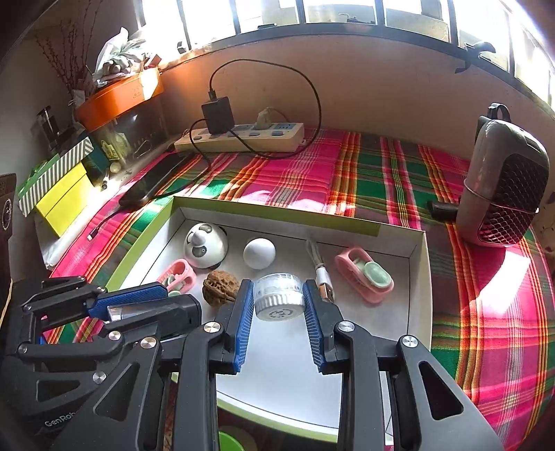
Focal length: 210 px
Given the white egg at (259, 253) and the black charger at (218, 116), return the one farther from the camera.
the black charger

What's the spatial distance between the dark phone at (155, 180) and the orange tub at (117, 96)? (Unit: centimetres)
25.0 cm

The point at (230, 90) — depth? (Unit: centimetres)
38.7 cm

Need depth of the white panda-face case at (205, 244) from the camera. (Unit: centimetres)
17.8 cm

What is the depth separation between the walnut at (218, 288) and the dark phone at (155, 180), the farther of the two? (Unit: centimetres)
15.6 cm

